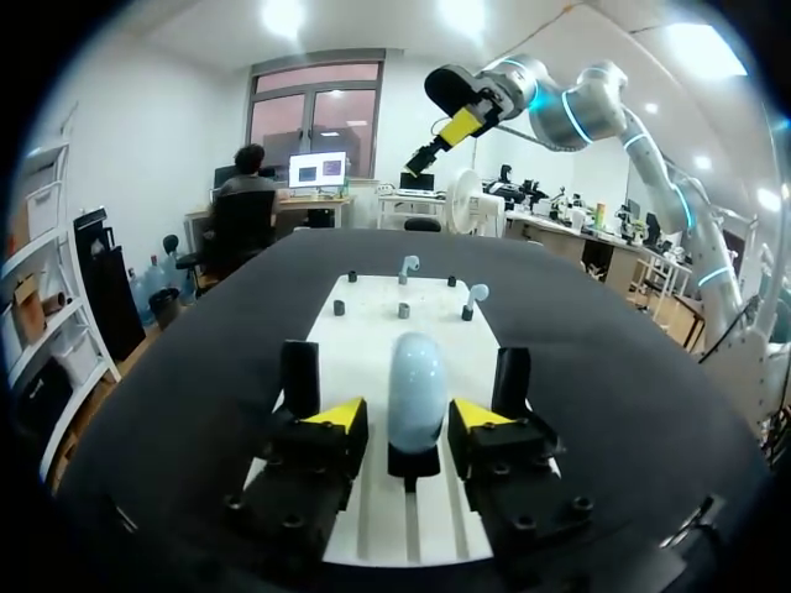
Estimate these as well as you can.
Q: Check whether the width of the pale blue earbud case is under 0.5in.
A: no
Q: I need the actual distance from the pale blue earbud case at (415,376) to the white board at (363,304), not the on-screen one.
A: 6.8in
